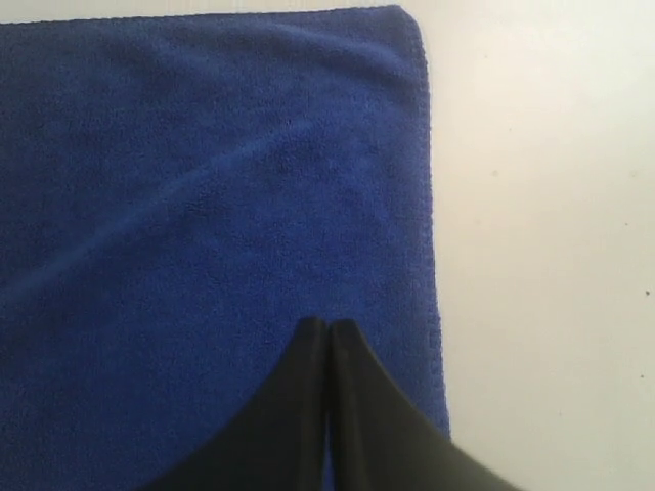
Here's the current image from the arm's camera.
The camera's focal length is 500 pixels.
Q: How far are the spot at pixel (377, 325) and the spot at pixel (443, 231) from each other?
Options: 50 mm | 23 mm
A: 50 mm
Q: Please tell me the depth of the spot at pixel (519, 211) as seen from the camera.
Options: 155 mm | 218 mm | 307 mm
A: 218 mm
Q: I want to know how far the spot at pixel (33, 267) is from the camera.
Options: 132 mm | 200 mm | 303 mm
A: 200 mm
Q: the depth at the spot at pixel (443, 231)?
Options: 214 mm | 106 mm
A: 214 mm
